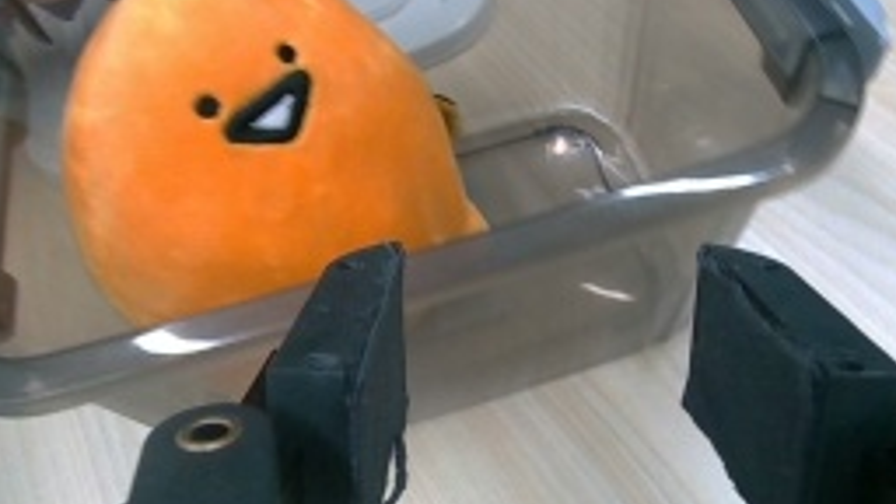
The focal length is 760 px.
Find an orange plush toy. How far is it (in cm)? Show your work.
Location: (260, 159)
Edge pixels: (65, 169), (415, 67)
Size in the image = sqrt((415 - 65)^2 + (169 - 67)^2) = 365 px
True size ≈ 10.5 cm
Depth = focal length * true size / size in the image = 760 * 10.5 / 365 = 21.9 cm
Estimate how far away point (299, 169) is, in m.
0.21
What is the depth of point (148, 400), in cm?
20.1
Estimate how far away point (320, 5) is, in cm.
22.1
